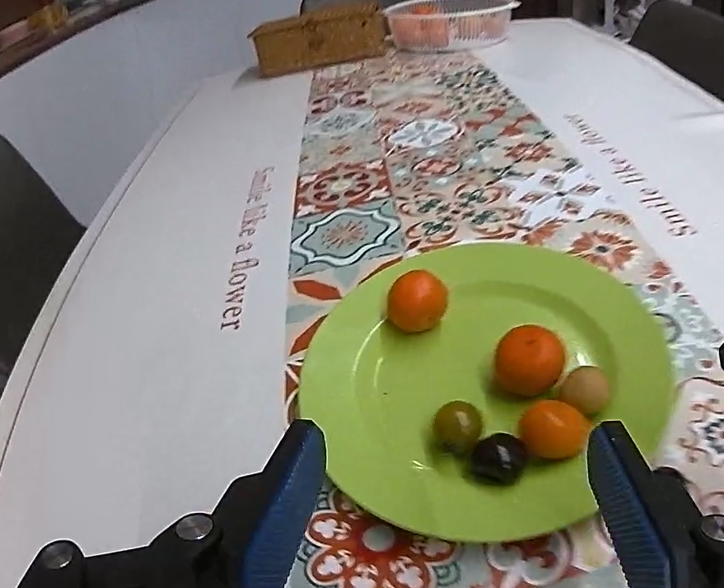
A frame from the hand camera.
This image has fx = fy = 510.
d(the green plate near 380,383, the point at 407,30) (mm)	811
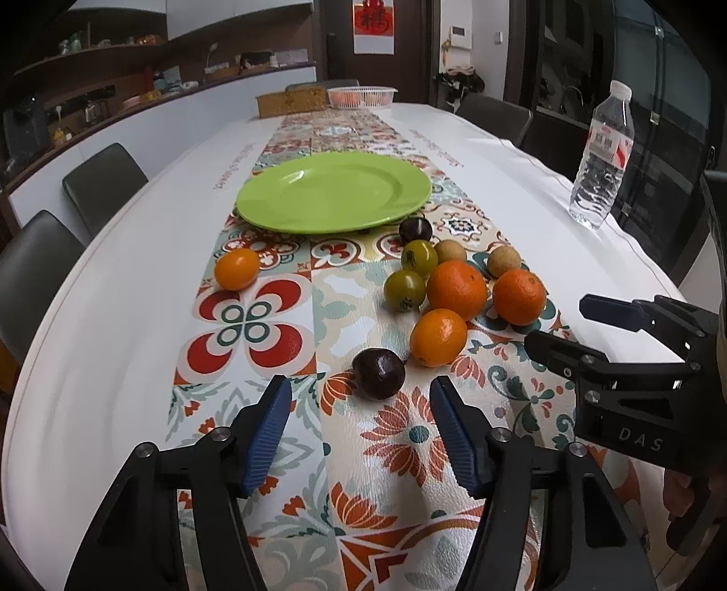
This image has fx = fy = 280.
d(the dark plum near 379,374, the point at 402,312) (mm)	62
